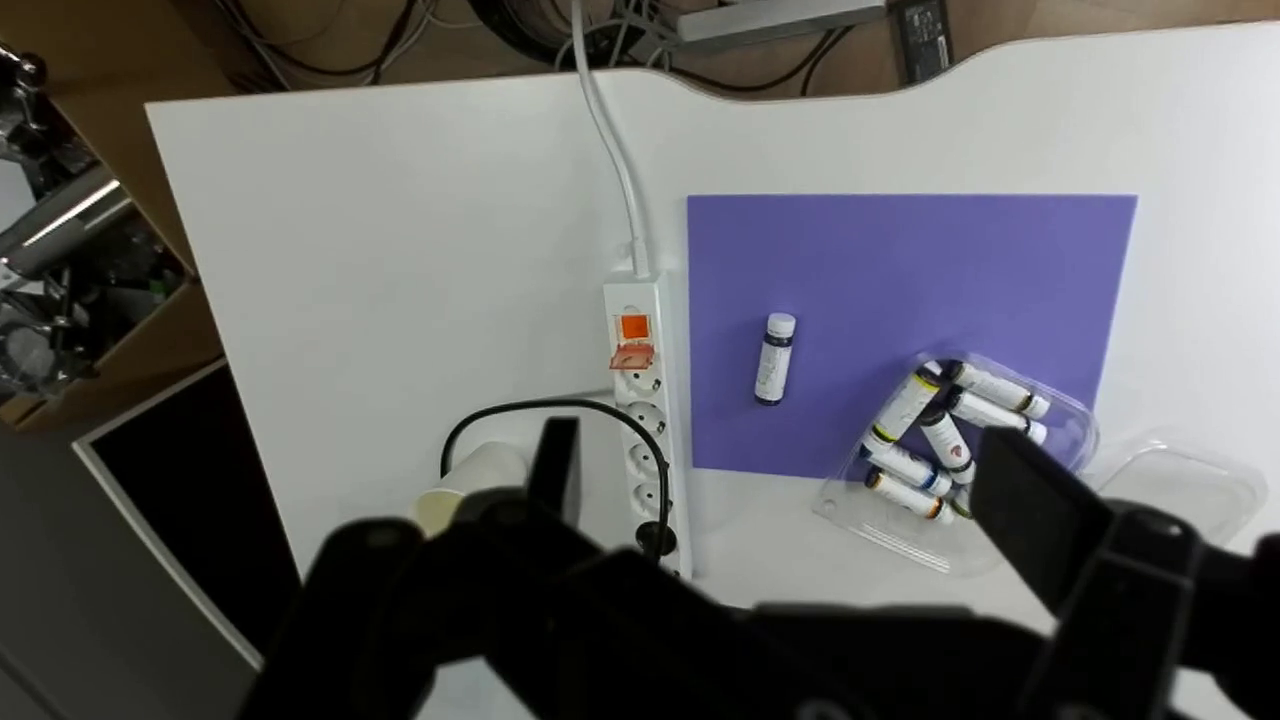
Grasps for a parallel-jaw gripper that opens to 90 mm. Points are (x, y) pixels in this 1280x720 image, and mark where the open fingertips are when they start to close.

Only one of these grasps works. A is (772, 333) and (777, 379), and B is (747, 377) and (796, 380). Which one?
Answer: B

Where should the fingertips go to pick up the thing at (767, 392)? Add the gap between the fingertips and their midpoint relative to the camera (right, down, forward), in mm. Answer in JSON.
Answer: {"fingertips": [[749, 352], [800, 361]], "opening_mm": 44, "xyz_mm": [112, -6, 627]}

